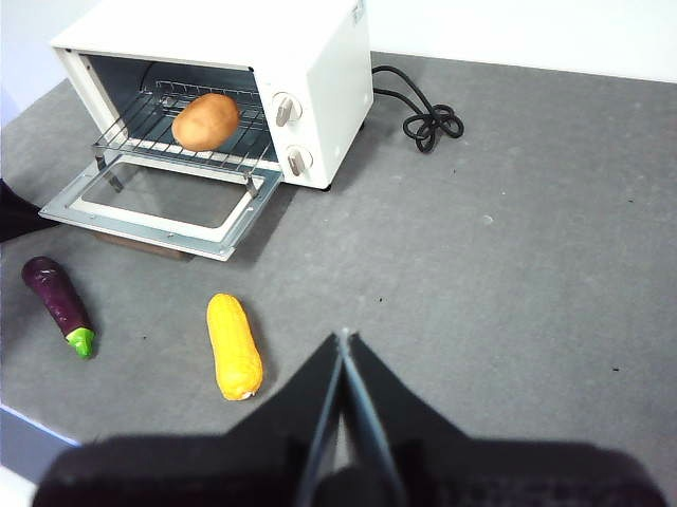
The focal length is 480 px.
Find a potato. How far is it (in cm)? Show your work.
Position in the image: (207, 120)
Edges: (182, 146), (230, 98)
Apparent size = √((230 - 182)² + (146 - 98)²) = 68 px
Real size ≈ 8.7 cm
Distance = focal length · real size / apparent size = 480 · 8.7 / 68 = 61.4 cm
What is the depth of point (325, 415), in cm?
9.0
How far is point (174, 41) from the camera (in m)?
0.58
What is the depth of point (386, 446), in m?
0.08
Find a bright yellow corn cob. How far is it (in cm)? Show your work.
Position in the image: (238, 364)
Edges: (212, 349), (253, 343)
Apparent size = √((253 - 212)² + (349 - 343)²) = 41 px
Real size ≈ 4.4 cm
Distance = focal length · real size / apparent size = 480 · 4.4 / 41 = 51.5 cm
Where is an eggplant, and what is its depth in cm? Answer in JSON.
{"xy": [43, 274], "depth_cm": 58.5}
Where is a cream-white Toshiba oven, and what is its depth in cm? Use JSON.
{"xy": [292, 60], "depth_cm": 52.6}
